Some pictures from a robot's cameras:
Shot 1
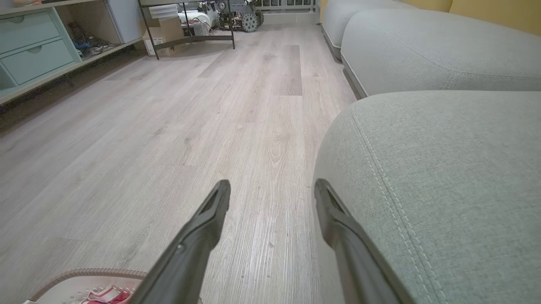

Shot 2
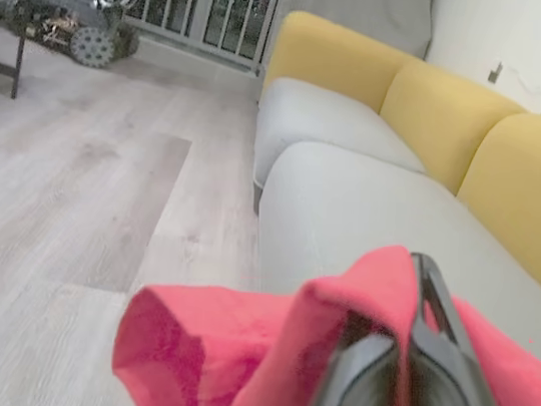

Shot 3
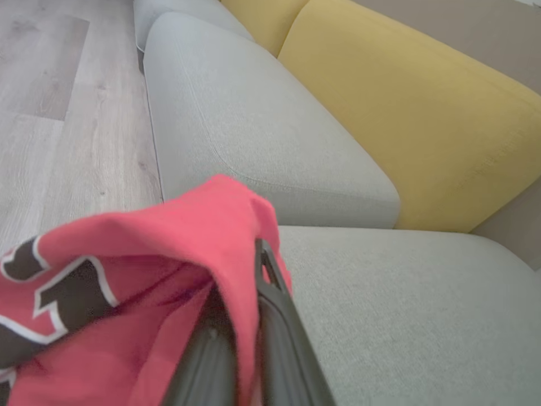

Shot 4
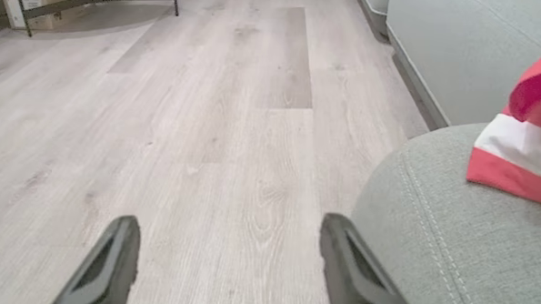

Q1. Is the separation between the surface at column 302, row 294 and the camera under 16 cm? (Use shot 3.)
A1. no

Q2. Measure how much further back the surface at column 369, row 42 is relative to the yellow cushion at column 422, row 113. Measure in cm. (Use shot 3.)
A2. 18.1 cm

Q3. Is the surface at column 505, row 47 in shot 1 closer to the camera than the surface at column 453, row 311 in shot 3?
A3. no

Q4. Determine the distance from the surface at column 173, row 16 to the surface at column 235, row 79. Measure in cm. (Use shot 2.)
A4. 60.9 cm

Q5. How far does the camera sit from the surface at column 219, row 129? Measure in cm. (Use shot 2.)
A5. 262.7 cm

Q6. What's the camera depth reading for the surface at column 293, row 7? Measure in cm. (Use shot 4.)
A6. 237.1 cm

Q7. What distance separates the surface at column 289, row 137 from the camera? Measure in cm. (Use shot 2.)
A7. 164.7 cm

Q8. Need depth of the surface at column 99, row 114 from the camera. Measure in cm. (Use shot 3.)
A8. 101.0 cm

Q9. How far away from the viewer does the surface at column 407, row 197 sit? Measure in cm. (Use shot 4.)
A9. 40.2 cm

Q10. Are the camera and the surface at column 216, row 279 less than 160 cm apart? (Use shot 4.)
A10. yes

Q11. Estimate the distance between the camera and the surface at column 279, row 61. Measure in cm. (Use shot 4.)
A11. 167.5 cm

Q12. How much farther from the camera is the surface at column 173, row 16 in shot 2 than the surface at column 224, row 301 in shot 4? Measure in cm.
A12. 303.7 cm

